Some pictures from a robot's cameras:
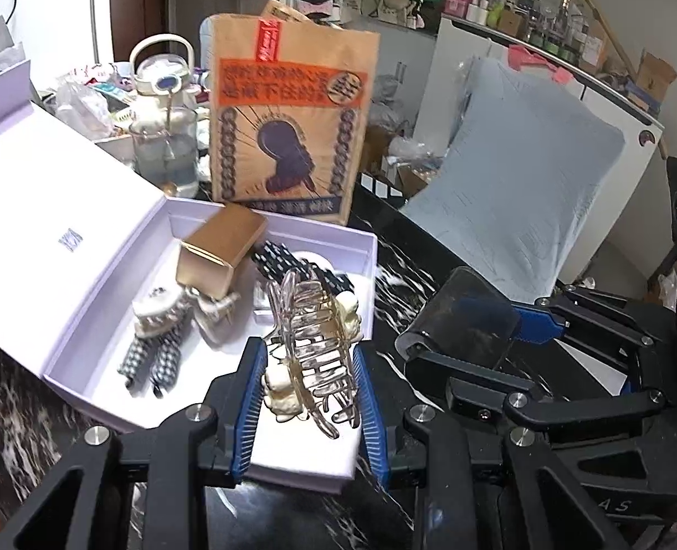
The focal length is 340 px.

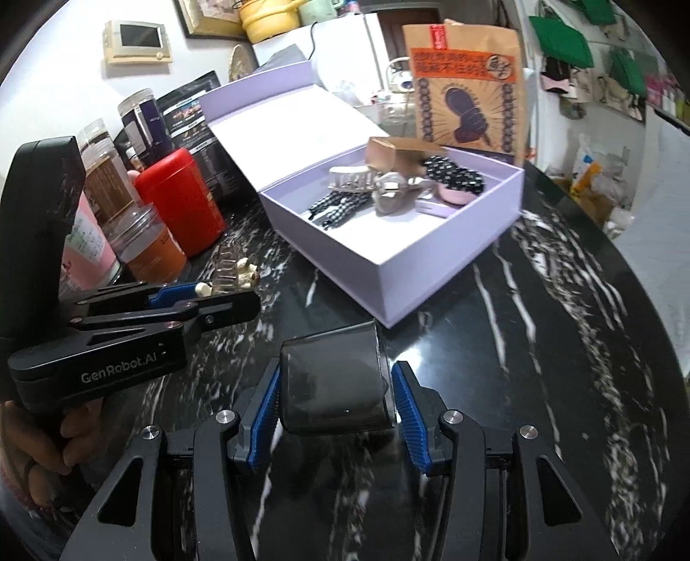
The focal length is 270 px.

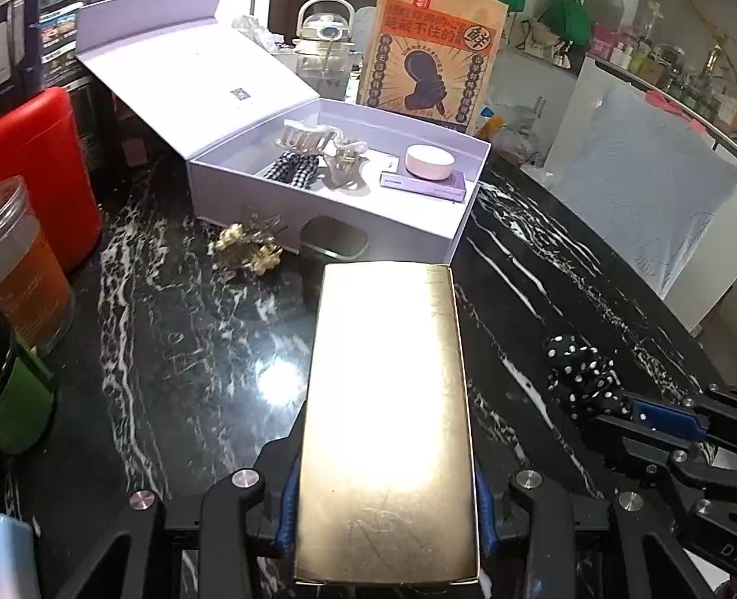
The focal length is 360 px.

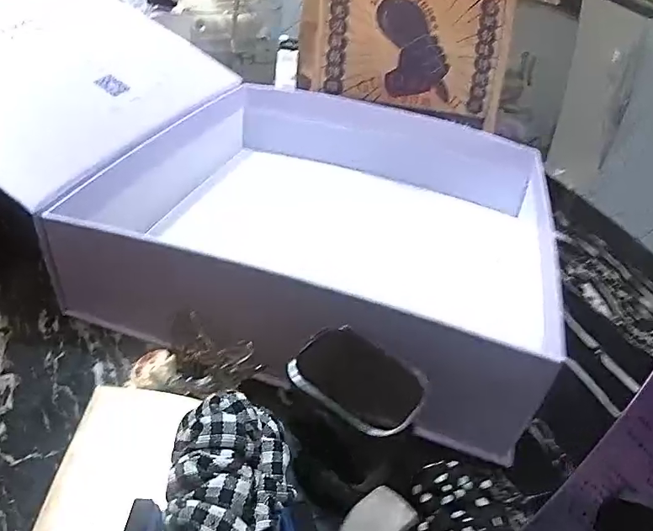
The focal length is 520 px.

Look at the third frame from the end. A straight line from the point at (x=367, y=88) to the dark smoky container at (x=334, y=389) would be one thousand one hundred eighteen millimetres long.
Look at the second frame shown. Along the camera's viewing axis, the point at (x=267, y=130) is three hundred forty millimetres out.
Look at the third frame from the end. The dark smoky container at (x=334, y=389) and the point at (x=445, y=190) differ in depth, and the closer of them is the dark smoky container at (x=334, y=389).
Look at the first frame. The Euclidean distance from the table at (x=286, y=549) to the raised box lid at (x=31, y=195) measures three hundred fifty-four millimetres.
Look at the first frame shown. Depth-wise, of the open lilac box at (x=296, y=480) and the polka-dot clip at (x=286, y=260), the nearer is the open lilac box.
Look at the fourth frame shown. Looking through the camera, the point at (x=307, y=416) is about one hundred sixty-eight millimetres away.
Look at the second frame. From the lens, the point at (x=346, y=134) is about three hundred forty-nine millimetres away.
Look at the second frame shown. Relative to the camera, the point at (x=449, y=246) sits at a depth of one hundred eighty-nine millimetres.
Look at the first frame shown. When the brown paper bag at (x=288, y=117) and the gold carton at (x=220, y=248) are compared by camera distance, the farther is the brown paper bag.
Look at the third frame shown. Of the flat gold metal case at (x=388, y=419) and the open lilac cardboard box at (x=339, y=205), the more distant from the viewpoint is the open lilac cardboard box.
